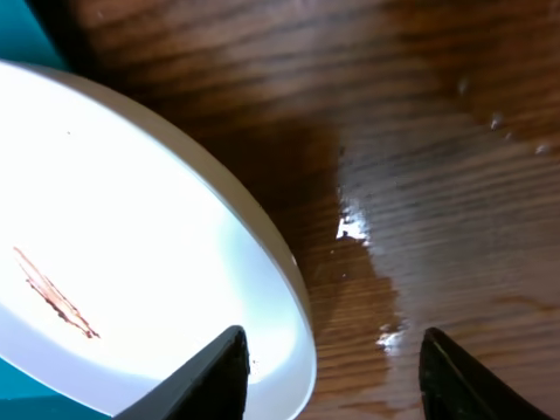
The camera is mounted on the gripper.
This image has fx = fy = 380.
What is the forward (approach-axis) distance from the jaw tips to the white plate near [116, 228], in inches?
2.7 in from the fingertips.

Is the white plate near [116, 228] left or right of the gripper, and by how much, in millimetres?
Close to 92 mm to the left.

